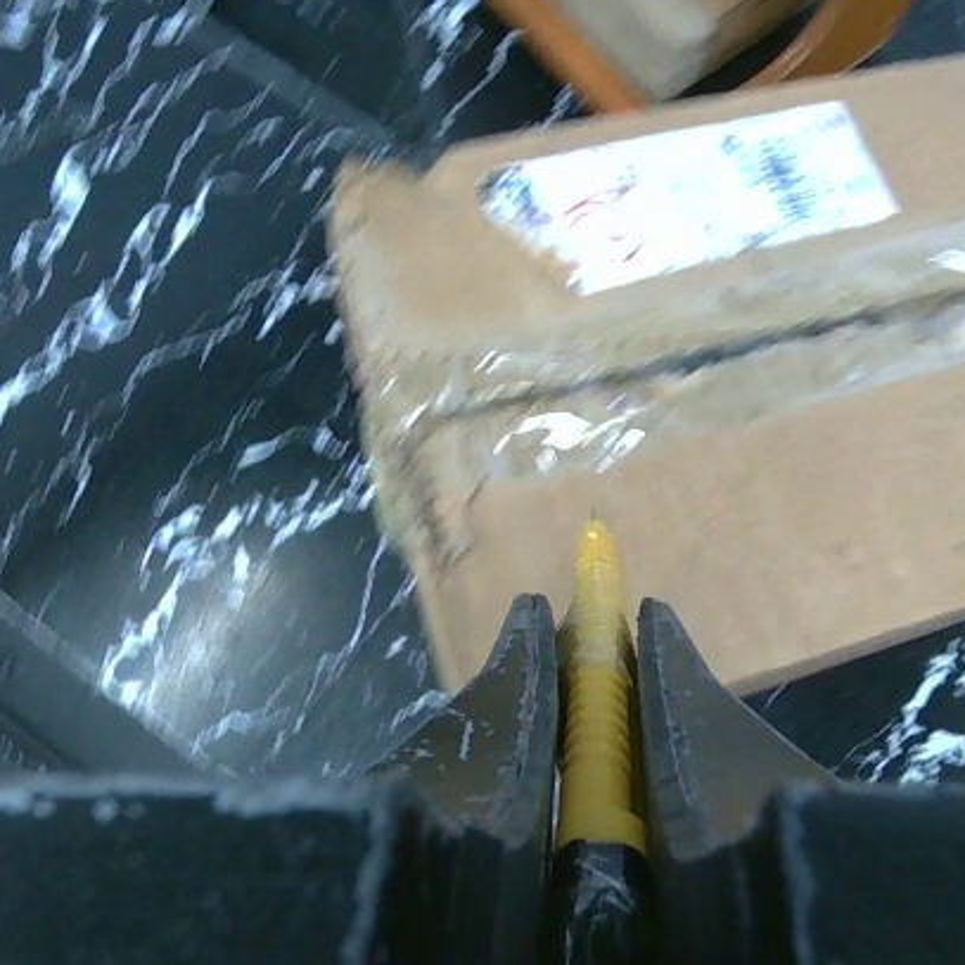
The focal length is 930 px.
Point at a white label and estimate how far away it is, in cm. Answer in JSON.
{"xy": [646, 207], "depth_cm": 29.7}
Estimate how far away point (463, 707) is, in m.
0.099
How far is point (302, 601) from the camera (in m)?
0.435
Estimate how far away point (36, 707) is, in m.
0.412
